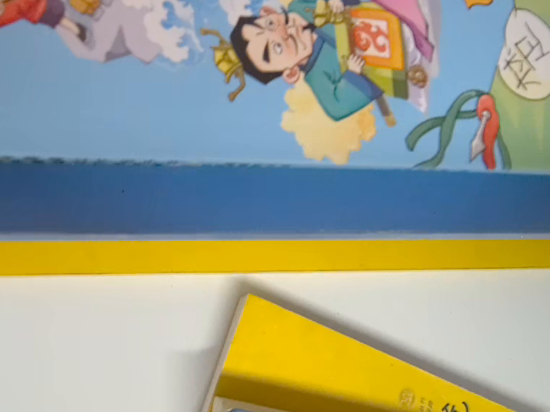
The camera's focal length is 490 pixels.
Question: Is the point at (x=13, y=303) in front of the point at (x=264, y=48), as seen from the camera? (Y/N)
Answer: N

Question: Is the point at (x=193, y=43) in front of the point at (x=456, y=120), as seen from the camera? (Y/N)
Answer: Y

Question: Is the point at (x=369, y=111) in front of the point at (x=398, y=231), as seen from the camera? (Y/N)
Answer: Y

Question: Work out how far the point at (x=261, y=362) is from the camera's viewpoint. (in millimeters)
Answer: 268 millimetres

